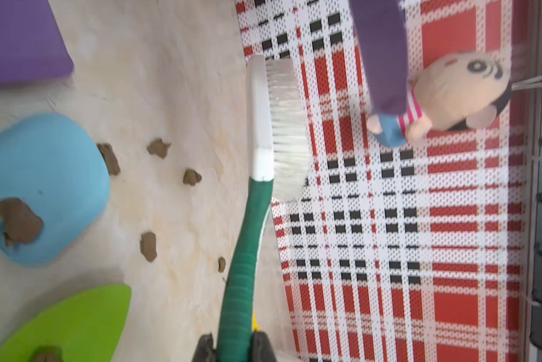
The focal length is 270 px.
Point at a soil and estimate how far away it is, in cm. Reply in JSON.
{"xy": [150, 246], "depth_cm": 25.8}
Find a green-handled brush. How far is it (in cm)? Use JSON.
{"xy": [260, 139], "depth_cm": 12.2}
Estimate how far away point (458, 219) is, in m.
0.51
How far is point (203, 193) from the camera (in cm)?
36.0
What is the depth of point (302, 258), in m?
0.68
